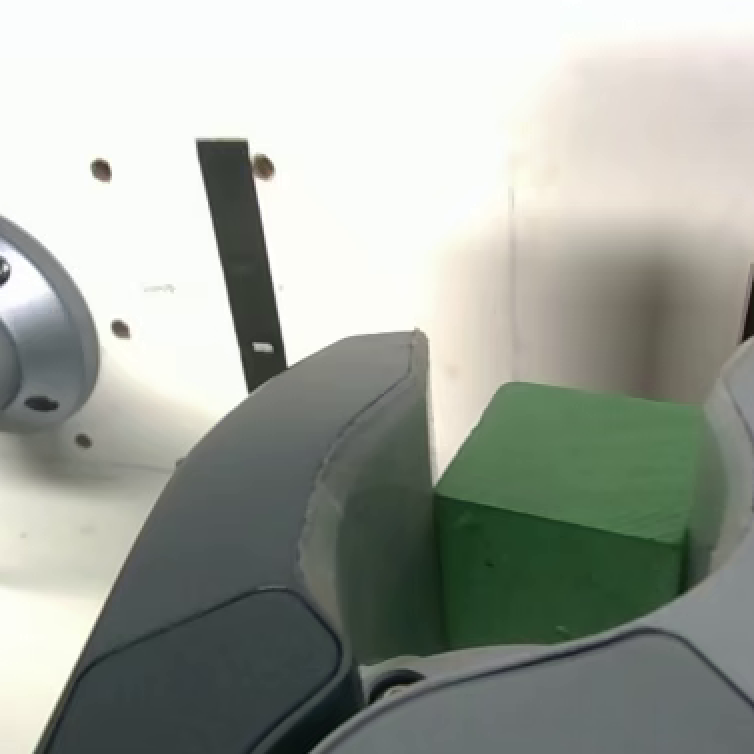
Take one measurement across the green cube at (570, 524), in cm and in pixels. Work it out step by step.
True size ≈ 3.7 cm
Opposite edges: (436, 509), (685, 537)
Apparent size = √((685 − 436)² + (537 − 509)²) = 251 px
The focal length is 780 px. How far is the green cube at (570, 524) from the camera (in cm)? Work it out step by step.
Depth = focal length × true size / apparent size = 780 × 3.7 / 251 = 11.5 cm
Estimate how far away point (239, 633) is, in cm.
7.1
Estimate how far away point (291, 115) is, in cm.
26.0
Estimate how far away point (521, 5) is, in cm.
22.8
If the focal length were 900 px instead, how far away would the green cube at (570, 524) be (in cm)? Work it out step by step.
Depth = focal length × true size / apparent size = 900 × 3.7 / 251 = 13.3 cm
